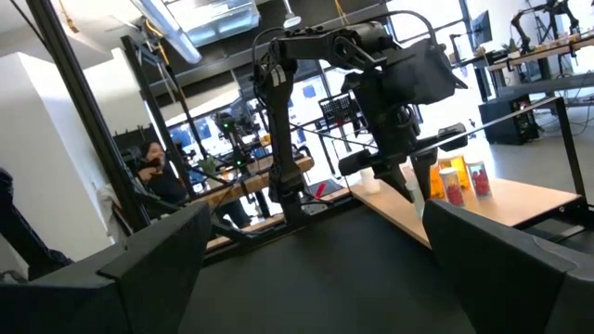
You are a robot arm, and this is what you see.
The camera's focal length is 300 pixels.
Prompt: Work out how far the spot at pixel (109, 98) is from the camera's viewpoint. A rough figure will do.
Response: 3.8 m.

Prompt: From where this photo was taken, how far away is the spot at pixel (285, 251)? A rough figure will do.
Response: 0.7 m.

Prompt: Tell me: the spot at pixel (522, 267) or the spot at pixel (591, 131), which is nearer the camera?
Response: The spot at pixel (522, 267).

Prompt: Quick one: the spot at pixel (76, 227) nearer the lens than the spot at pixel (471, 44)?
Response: Yes.

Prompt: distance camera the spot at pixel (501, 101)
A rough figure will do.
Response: 3.2 m.

